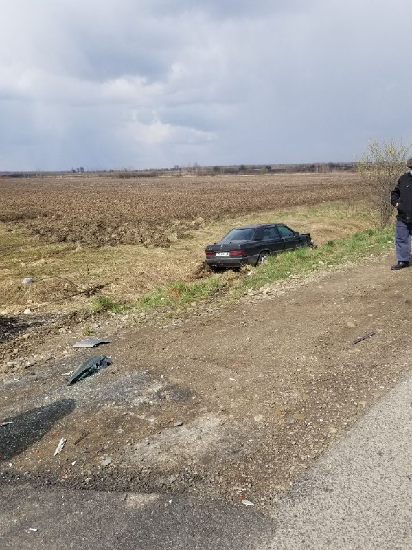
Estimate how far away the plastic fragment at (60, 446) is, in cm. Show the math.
Edge pixels: (63, 437), (54, 456)
True size ≈ 19.1 cm
Size in the image = √((63 - 54)² + (456 - 437)²) = 21 px
Focal length ≈ 430 px
Distance from the camera = focal length × true size / size in the image = 430 × 19.1 / 21 = 391.1 cm
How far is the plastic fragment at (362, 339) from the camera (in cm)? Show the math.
Edge pixels: (351, 344), (374, 332)
True size ≈ 33.1 cm
Size in the image = √((374 - 351)² + (344 - 332)²) = 26 px
Distance from the camera = focal length × true size / size in the image = 430 × 33.1 / 26 = 547.4 cm
